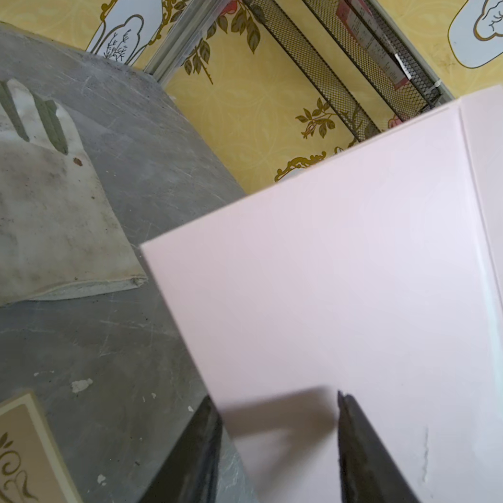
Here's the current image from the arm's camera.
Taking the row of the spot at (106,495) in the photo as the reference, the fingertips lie above it.
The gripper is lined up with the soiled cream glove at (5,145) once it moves 10 inches to the left and 1 inch up.
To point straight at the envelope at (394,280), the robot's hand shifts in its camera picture up.
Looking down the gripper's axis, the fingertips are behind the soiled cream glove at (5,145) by 9 inches.
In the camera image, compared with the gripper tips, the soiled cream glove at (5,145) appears higher.
